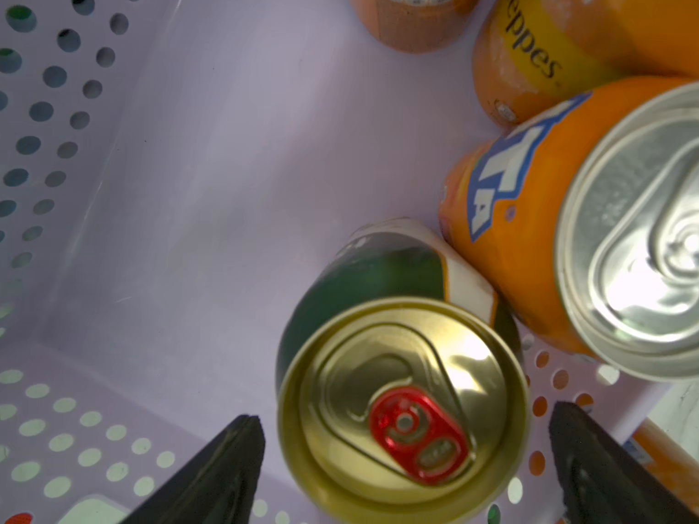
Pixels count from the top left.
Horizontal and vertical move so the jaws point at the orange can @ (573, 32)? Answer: 52 mm right and 100 mm up
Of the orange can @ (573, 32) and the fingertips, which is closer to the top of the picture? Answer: the orange can @ (573, 32)
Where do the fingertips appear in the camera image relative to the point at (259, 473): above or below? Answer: above
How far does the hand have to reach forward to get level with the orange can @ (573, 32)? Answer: 40 mm
